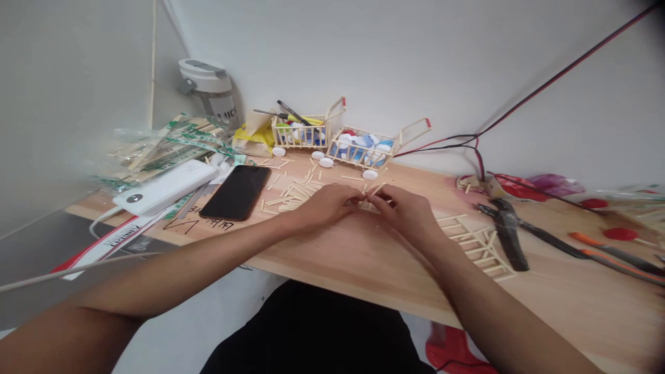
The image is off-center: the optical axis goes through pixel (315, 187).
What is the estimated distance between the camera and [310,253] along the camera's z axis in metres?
0.250

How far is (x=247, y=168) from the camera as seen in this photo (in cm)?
36.2

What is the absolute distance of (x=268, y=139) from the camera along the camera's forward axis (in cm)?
40.7

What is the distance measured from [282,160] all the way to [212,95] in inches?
9.91

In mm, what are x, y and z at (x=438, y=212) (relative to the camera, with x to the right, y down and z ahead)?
(250, 69, 336)

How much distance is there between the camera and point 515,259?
0.273 meters

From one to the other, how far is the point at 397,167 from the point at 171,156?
49.8cm

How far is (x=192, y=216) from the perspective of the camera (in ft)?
0.903

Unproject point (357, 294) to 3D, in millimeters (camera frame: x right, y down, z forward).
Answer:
(56, 189, 218)

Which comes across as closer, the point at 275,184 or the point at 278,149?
the point at 275,184

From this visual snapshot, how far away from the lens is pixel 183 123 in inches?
12.93

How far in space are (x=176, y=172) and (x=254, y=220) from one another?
0.601ft

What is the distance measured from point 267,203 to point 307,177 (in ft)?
0.372

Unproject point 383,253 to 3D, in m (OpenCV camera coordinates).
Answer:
(0.105, 0.138, 0.257)

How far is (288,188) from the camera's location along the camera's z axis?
33.8 centimetres

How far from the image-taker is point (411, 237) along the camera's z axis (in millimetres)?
221

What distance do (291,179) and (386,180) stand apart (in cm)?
22.3

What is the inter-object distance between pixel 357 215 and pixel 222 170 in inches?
11.60

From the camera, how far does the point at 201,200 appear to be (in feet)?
0.974
